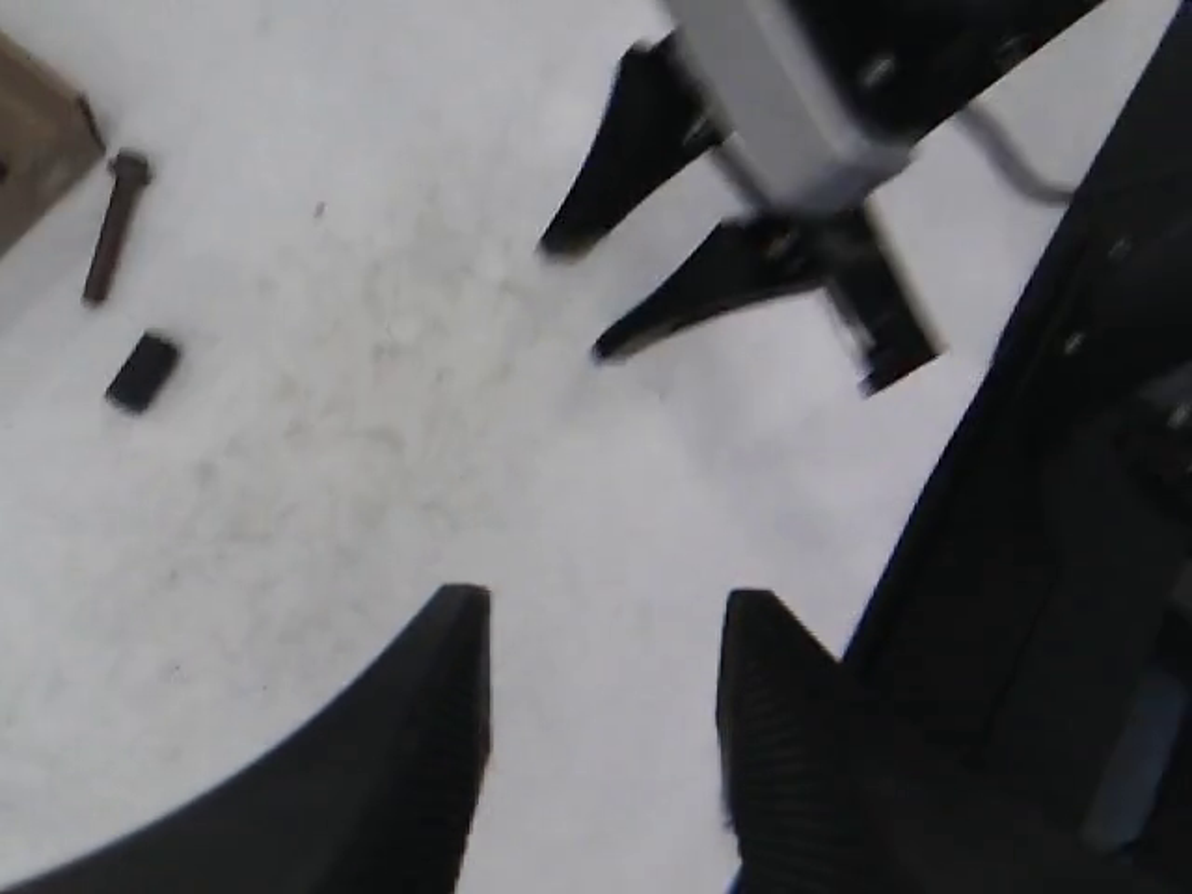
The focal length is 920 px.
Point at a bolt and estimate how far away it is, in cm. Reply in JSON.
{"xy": [114, 228], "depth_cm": 42.5}
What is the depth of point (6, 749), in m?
0.373
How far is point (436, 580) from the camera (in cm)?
41.6
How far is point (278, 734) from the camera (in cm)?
39.0
